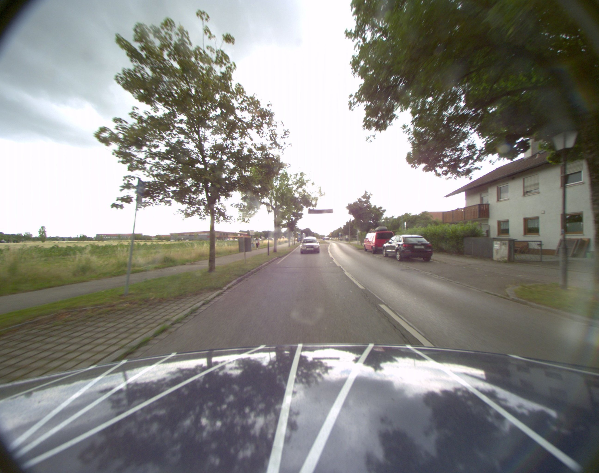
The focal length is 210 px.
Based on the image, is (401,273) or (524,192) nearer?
(401,273)

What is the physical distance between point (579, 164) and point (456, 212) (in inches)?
370

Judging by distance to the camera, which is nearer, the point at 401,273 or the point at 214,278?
the point at 214,278

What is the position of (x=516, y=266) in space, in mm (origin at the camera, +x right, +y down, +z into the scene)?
(10551, 1358, 10270)

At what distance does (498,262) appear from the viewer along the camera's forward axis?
11344mm

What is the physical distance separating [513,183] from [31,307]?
24858 mm

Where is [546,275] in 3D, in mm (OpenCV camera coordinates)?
(9469, 1410, 8108)

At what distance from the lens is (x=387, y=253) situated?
14.4 m

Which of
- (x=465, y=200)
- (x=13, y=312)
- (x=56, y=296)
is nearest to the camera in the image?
(x=13, y=312)

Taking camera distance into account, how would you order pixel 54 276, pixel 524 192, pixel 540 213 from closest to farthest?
pixel 54 276, pixel 540 213, pixel 524 192

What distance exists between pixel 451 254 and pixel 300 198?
1267 centimetres

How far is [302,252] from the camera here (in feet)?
61.6

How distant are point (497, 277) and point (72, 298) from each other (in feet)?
45.2

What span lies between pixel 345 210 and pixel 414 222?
1471 centimetres

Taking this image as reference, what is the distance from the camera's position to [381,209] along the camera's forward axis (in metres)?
24.2

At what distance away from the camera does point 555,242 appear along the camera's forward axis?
41.6 feet

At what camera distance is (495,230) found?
17.1 meters

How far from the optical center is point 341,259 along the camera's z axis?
1455 cm

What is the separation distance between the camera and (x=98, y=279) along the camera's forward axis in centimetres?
824

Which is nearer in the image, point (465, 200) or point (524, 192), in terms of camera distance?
point (524, 192)

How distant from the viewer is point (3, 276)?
6.11 metres

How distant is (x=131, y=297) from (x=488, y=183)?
902 inches

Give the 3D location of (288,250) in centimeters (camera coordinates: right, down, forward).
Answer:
(-135, 133, 2435)
